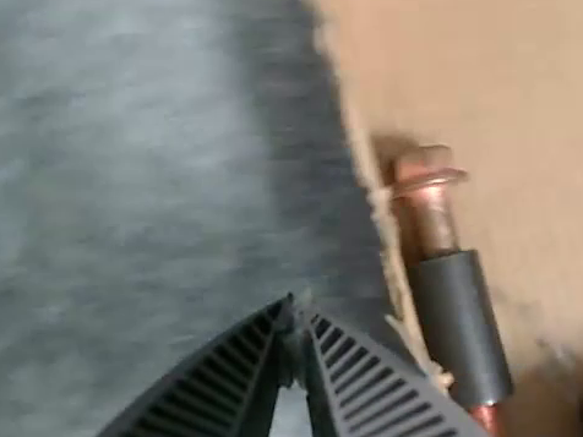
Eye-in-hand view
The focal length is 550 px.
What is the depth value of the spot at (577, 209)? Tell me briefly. It's roughly 12.6 centimetres from the lens.
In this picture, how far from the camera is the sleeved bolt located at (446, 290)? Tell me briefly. About 11.8 centimetres from the camera.
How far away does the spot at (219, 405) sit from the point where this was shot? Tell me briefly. 9.3 centimetres or so.
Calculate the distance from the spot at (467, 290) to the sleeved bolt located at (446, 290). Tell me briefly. They're about 0.4 centimetres apart.
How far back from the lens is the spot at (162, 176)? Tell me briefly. The depth is 14.4 centimetres.
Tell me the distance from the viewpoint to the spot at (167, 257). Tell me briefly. Close to 14.2 centimetres.
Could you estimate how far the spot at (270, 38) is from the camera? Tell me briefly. Estimated at 14.2 centimetres.
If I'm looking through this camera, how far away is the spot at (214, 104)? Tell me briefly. Its depth is about 14.3 centimetres.
